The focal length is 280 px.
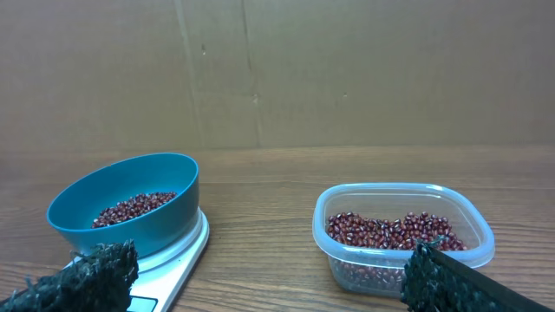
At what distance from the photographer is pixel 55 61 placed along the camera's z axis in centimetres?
66.5

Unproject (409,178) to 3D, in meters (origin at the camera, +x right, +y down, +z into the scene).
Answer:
(0.226, 0.039, 0.470)

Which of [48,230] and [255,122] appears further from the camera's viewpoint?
[255,122]

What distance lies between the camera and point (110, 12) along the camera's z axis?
595 millimetres

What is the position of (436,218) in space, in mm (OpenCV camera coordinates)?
(181, 72, 313)

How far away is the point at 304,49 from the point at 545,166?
455mm

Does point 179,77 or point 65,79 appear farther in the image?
point 65,79

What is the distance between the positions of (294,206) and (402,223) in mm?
161

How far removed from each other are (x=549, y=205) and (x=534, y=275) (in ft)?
0.48

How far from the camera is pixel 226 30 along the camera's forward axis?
56.5 centimetres

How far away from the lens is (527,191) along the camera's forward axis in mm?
405

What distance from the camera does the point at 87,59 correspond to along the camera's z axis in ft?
2.13

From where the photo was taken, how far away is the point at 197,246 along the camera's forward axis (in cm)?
34.3

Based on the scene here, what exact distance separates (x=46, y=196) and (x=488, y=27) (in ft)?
2.87

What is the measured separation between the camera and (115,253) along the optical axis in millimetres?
82

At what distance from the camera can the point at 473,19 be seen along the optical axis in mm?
479

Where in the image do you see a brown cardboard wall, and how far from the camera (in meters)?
(348, 70), 0.551 meters

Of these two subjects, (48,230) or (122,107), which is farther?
(122,107)
